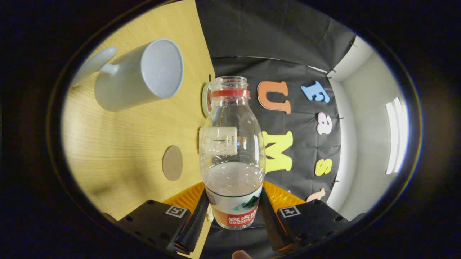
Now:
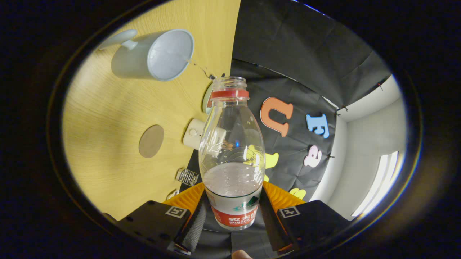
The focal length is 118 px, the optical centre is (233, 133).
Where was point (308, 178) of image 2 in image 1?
[328, 146]
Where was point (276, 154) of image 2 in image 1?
[289, 133]
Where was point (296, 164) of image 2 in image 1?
[311, 136]
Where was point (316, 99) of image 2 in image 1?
[303, 70]
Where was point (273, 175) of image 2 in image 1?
[294, 153]
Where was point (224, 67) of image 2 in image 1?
[208, 68]
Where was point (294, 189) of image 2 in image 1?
[320, 161]
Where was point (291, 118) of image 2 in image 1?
[289, 94]
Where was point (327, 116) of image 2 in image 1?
[320, 82]
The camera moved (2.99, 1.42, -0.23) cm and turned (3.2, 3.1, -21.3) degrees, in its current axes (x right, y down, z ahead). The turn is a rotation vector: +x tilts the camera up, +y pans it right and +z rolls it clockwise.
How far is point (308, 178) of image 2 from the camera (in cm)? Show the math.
Same point in image 1: (328, 146)
Lens distortion: too large to triangulate
Depth by eye ≈ 96.6 cm
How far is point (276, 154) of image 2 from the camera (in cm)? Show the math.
Same point in image 1: (289, 133)
Lens distortion: too large to triangulate
Depth by eye ≈ 89.6 cm
